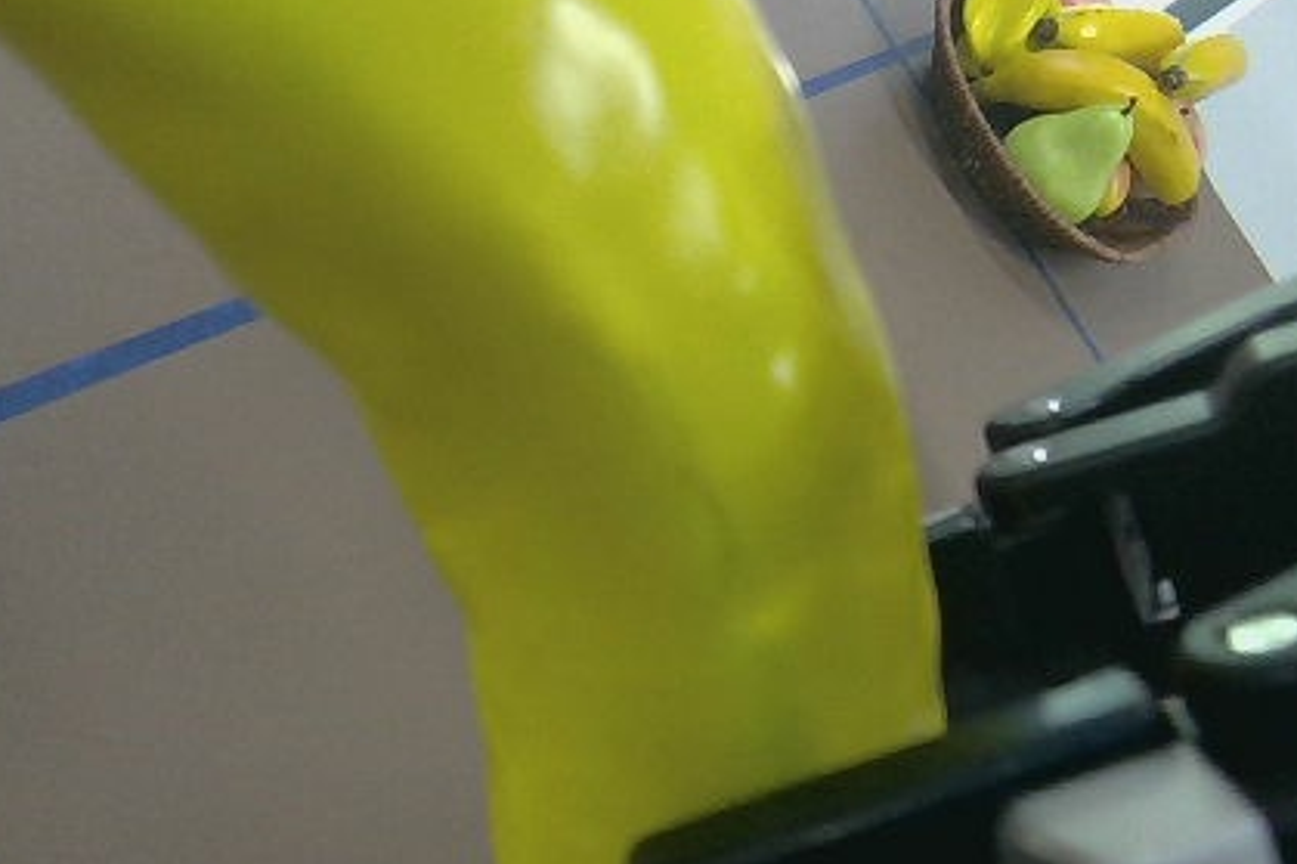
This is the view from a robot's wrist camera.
Want the pear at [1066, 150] farther from the image centre? Push it from which side, left or right?
Answer: Left.
Suppose the arm on whichever side of the frame is closer handles the pear. Is that the right-side arm?
Answer: Yes.
